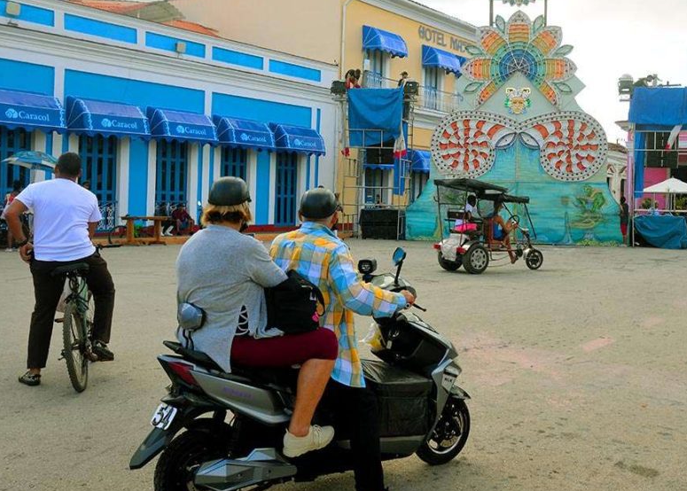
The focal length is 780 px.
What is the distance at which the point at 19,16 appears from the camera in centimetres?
1760

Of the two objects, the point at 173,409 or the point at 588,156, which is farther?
the point at 588,156

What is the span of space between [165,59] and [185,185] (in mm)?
3474

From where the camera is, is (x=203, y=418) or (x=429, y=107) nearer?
(x=203, y=418)

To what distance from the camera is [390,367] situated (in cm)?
397

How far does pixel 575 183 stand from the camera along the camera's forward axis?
73.4ft

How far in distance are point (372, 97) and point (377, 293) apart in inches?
862

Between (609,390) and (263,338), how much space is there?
3.30 m

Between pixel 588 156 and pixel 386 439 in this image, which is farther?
pixel 588 156

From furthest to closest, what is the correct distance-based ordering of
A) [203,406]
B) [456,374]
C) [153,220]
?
[153,220]
[456,374]
[203,406]

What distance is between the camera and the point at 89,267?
19.0 ft

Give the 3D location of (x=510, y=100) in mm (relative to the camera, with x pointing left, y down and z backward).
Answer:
(-5100, -4437, -23461)

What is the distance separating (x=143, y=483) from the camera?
3832 millimetres

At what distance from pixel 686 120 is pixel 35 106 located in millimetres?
17897

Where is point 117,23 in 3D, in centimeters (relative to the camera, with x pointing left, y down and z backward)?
(571, -562, -1978)

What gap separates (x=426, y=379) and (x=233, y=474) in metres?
1.07

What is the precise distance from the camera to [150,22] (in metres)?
20.5

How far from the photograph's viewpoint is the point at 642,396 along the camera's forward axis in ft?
17.9

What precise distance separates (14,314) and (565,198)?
56.7ft

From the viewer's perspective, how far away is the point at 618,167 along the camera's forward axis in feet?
159

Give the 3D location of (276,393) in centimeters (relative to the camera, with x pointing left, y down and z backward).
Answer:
(29, 63, -337)

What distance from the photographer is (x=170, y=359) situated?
3.35 m

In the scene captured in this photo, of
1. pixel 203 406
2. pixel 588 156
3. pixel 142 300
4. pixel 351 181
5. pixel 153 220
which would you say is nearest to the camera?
pixel 203 406
